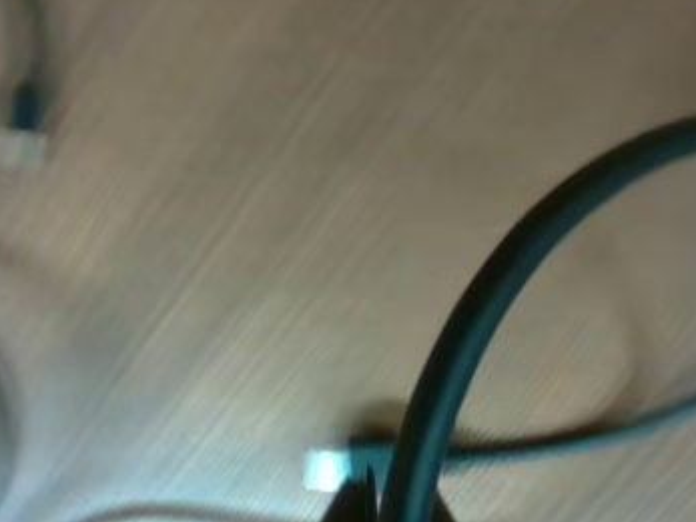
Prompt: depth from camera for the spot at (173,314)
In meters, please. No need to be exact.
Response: ~0.26 meters.

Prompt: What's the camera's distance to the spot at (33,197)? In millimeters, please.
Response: ~282 millimeters.

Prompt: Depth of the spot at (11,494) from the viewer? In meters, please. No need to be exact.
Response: ~0.28 meters.

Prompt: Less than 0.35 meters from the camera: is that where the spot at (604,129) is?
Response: Yep.

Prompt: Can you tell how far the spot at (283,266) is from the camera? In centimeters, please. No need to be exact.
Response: ~25 centimeters.

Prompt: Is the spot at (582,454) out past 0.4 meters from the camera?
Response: Nope.

